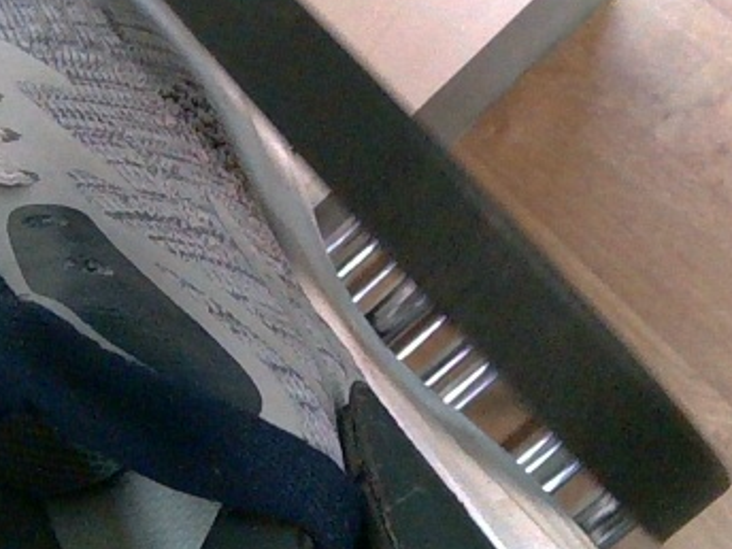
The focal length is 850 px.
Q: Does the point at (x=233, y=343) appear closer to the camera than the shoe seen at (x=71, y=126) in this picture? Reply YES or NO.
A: YES.
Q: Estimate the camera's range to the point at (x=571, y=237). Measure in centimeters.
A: I'd estimate 72.4 centimeters.
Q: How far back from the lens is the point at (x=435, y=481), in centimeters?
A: That's 8.3 centimeters.
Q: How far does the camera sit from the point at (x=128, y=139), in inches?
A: Estimated at 4.9 inches.
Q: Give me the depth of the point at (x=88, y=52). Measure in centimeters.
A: The depth is 13.9 centimeters.
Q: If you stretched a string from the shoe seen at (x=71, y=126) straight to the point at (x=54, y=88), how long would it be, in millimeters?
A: Roughly 10 millimeters in a straight line.
